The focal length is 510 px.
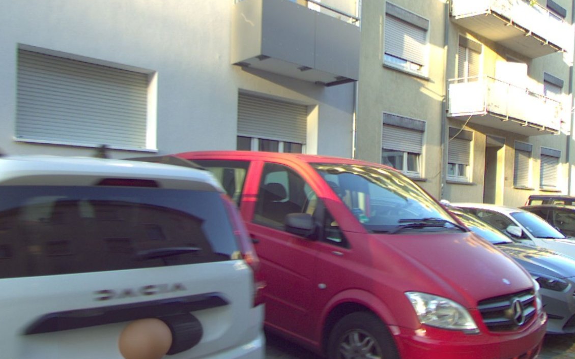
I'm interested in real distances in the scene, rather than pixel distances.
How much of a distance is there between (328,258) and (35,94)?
19.8 ft

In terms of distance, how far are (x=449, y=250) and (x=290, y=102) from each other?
25.8 ft

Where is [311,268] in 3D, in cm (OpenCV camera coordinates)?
(20, 70, 408)

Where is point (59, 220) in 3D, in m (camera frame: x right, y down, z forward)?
(-0.90, 0.16, 1.97)

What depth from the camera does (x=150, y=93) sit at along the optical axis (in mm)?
9062

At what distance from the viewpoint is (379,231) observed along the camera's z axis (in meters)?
3.88

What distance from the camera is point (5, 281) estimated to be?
3123 mm

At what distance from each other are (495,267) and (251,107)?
748cm

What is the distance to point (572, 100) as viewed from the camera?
70.4 ft

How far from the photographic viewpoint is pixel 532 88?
53.6 feet

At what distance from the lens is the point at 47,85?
26.2 feet

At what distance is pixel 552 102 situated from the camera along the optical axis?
1738 centimetres

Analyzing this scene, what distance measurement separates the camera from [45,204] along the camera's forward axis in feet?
6.35

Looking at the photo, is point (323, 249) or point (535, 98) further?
point (535, 98)

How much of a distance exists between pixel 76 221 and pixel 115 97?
7.10m

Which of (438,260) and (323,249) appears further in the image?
(323,249)

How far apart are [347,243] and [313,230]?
30 centimetres

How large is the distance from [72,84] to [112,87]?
67 centimetres

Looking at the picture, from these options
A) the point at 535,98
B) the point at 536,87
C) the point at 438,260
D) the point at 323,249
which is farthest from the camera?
the point at 536,87

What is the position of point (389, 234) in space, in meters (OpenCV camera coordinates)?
(0.77, 0.40, 3.84)

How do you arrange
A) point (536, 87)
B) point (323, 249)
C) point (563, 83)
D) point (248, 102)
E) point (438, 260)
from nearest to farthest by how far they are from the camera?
point (438, 260)
point (323, 249)
point (248, 102)
point (536, 87)
point (563, 83)

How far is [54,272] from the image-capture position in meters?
3.32

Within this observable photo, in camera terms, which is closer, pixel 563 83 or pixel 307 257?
pixel 307 257
